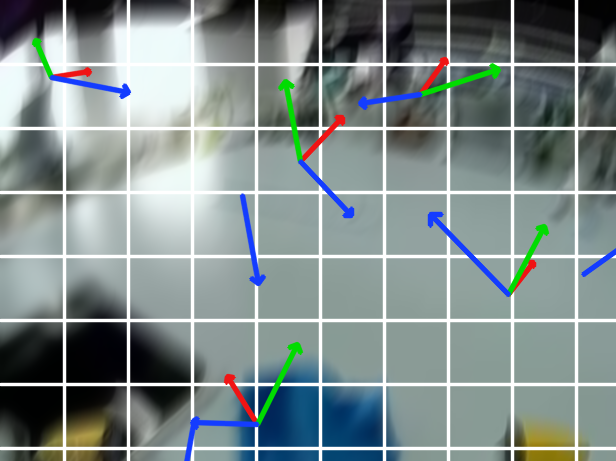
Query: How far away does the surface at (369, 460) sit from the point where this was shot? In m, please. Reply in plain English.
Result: From the viewpoint of this photo, the surface at (369, 460) is 0.14 metres away.
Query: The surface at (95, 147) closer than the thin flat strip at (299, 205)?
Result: no
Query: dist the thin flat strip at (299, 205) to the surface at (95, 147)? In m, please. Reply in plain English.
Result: Measured point to point, the thin flat strip at (299, 205) and the surface at (95, 147) are 4.97 metres apart.
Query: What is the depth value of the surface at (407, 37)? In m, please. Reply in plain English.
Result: Looking through the camera, the surface at (407, 37) is about 2.34 metres away.
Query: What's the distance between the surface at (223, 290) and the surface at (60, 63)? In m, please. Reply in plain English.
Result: In the real scene, the surface at (223, 290) and the surface at (60, 63) are separated by 5.32 metres, point to point.
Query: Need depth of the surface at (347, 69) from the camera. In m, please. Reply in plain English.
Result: In this image, the depth of the surface at (347, 69) is roughly 3.85 metres.
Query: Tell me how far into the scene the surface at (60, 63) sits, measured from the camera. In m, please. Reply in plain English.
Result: The camera depth at the surface at (60, 63) is 3.39 metres.
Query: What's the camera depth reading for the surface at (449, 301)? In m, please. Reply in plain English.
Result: The camera's distance to the surface at (449, 301) comes out to 0.28 metres.
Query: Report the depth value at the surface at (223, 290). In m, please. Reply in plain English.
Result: The camera's distance to the surface at (223, 290) comes out to 0.30 metres.
